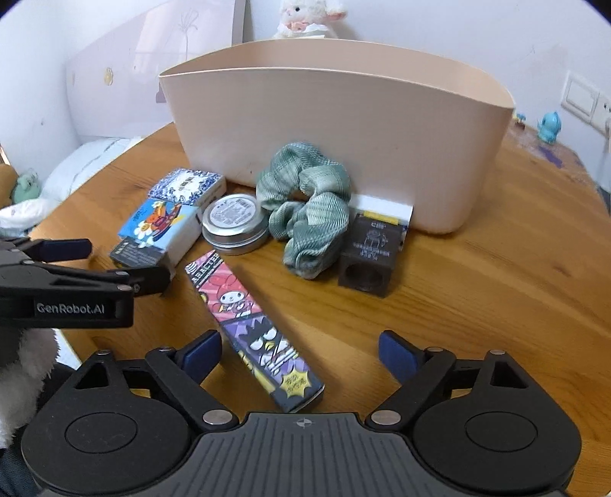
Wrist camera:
the beige bin depth value: 0.165 metres.
farther of the blue cartoon tissue pack and the long pink cartoon box at (256, 328): The blue cartoon tissue pack.
real distance the small black box at (131, 254) to the dark brown block at (368, 254): 0.165 metres.
d(the blue-white packet at (187, 185), the blue cartoon tissue pack at (158, 221)): 0.047 metres.
